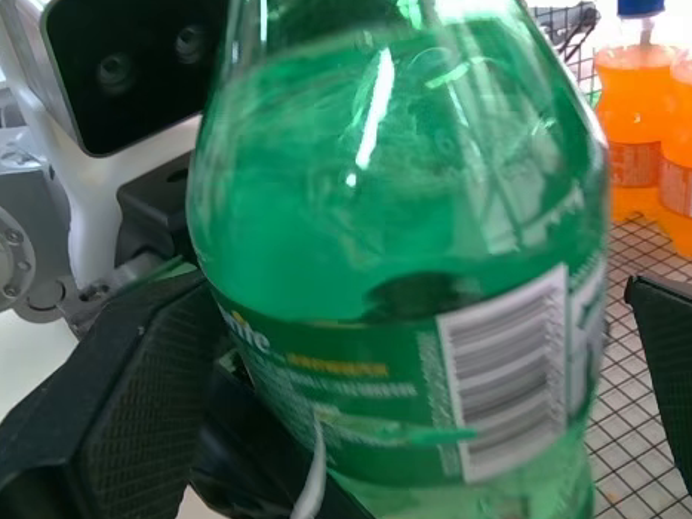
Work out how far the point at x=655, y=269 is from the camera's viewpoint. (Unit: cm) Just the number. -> 36.3
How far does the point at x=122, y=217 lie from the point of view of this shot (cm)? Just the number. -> 13.4
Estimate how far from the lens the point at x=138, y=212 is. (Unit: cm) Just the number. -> 12.8
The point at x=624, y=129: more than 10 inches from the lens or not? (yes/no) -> Yes
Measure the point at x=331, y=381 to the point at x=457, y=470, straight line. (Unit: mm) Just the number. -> 22
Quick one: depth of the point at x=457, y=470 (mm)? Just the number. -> 78
